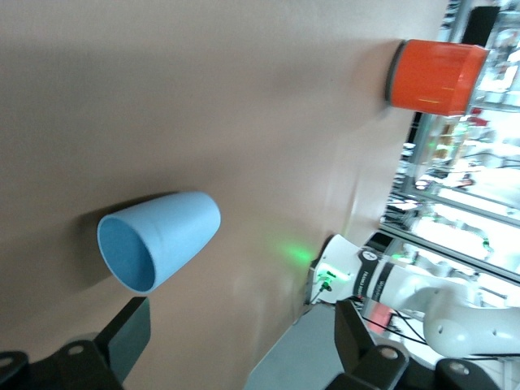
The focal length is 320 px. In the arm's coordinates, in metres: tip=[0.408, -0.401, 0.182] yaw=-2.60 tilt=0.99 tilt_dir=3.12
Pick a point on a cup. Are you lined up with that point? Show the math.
Cup: at (147, 240)
Spot straight below the gripper: (72, 203)
Error right in the image ~ 0.025 m
Error up in the image ~ -0.027 m
Image right, in the arm's axes = (cos(yaw), sin(yaw)) = (cos(-2.60), sin(-2.60)) = (-0.857, -0.516)
Image up, in the arm's axes = (-sin(yaw), cos(yaw)) = (0.516, -0.857)
Move = error right * image right + error up * image up = 0.025 * (-0.857, -0.516) + (-0.027) * (0.516, -0.857) = (-0.035, 0.010) m
Target = tip + move = (0.408, -0.401) + (-0.035, 0.010) = (0.373, -0.391) m
Length of the move = sqrt((-0.035)**2 + 0.010**2) = 0.036 m
Lined up (within 0.02 m)? 0.036 >= 0.02, so no
